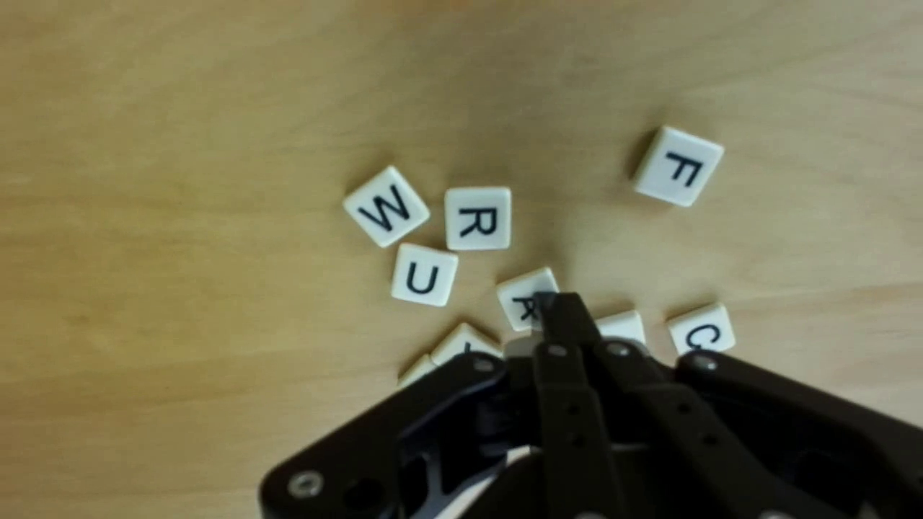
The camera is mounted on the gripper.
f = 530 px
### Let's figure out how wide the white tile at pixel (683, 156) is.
1.9 cm

